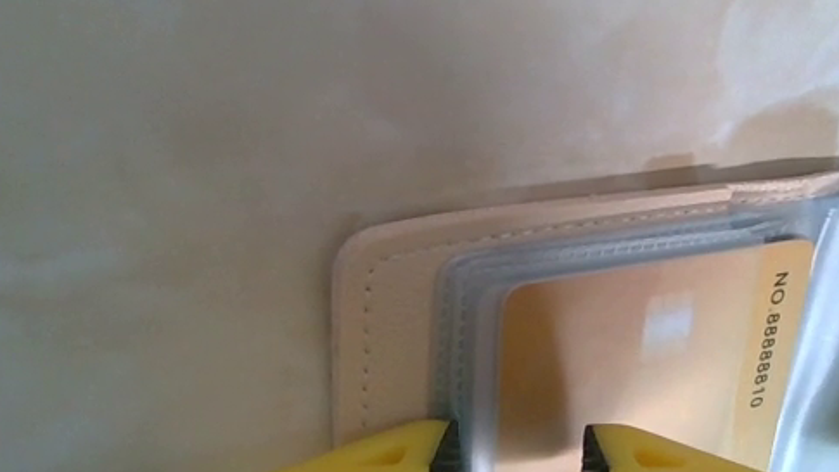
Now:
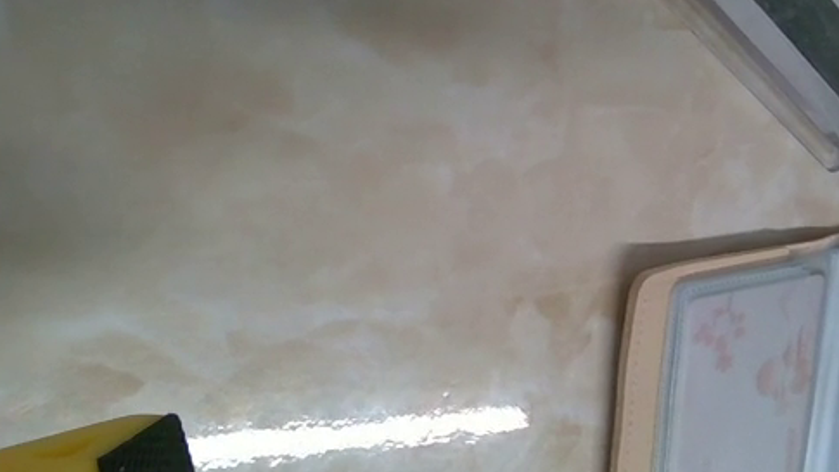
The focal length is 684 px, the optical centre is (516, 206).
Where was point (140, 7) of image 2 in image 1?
out of view
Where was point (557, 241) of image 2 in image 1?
[431, 92]
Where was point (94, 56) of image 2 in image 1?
out of view
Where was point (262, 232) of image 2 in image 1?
out of view
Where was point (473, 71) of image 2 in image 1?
out of view
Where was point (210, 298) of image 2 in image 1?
out of view
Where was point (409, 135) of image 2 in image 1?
out of view
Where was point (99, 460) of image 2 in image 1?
on the gripper
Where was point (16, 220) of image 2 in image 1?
out of view
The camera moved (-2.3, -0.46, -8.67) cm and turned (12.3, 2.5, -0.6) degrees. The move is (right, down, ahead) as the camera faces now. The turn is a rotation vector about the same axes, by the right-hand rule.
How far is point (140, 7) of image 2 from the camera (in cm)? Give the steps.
Same point in image 1: out of view, so can't triangulate
Depth by eye ≈ 11.3 cm
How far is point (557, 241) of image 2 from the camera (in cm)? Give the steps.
Same point in image 1: (431, 92)
Lens distortion: small
Without the rotation = (431, 92) rotated by (-12.3, -2.5, 0.6) degrees = (402, 239)
Shift in x = 402 - 557 = -155 px
Pixels from centre = 402 - 516 = -114 px
Depth = (focal length · move right - pixels from centre · move ahead) / shift = (684 · (-2.3) - (-114) · (-8.67)) / (-155) = (-1573.2 - 988.38) / (-155) = -2561.58 / (-155) = 16.5 cm
